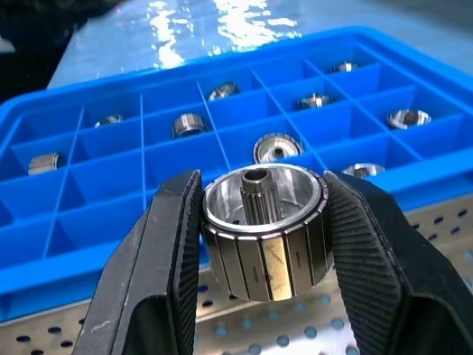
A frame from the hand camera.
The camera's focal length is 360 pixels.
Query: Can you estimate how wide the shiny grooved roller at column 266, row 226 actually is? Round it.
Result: 3 centimeters
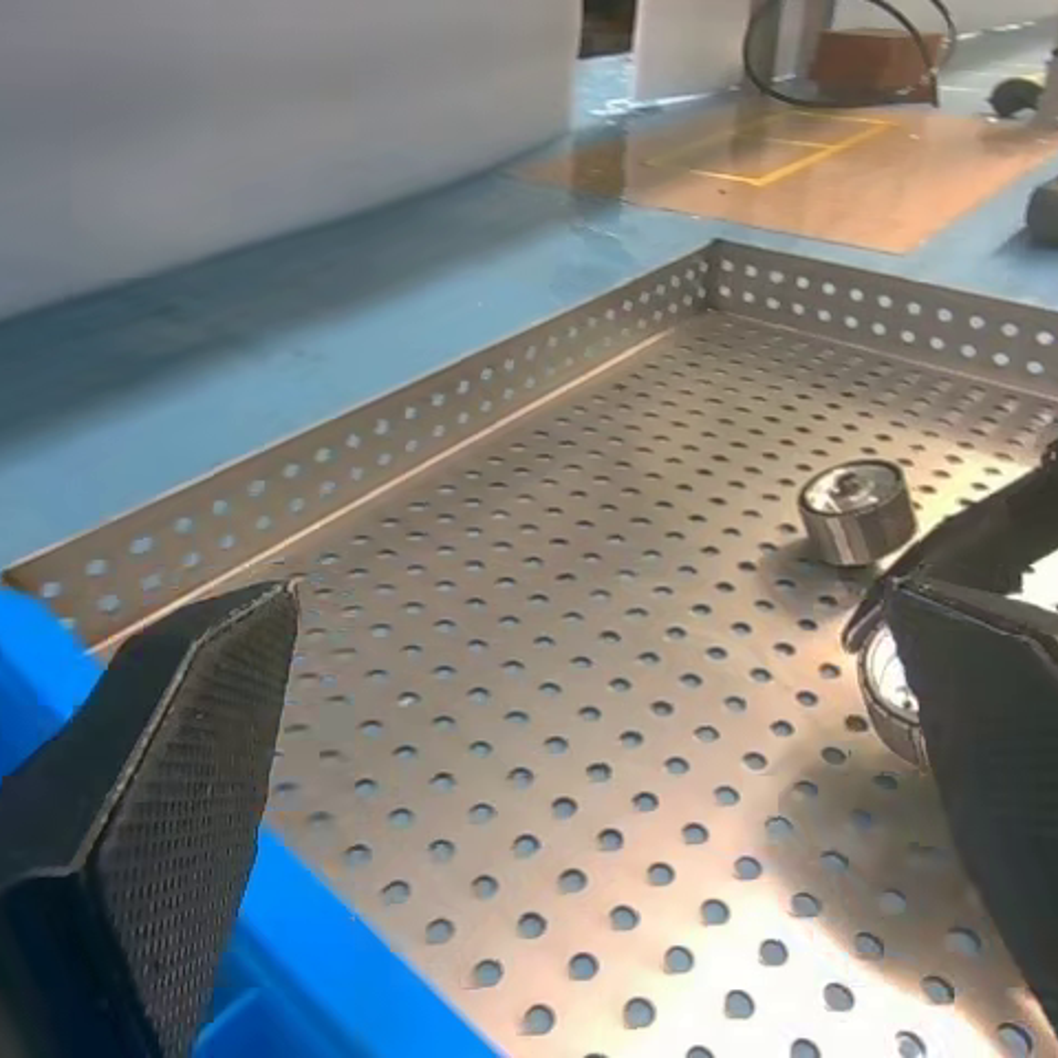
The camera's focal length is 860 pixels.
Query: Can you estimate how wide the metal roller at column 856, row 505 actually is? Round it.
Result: 3 centimeters
